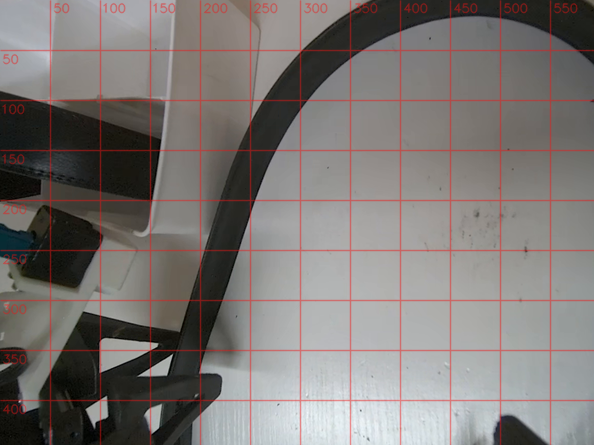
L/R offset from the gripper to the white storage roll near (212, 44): 7.0 centimeters to the left
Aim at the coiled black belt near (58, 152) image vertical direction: up
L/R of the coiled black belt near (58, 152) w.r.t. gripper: left
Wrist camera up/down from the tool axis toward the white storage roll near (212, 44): up
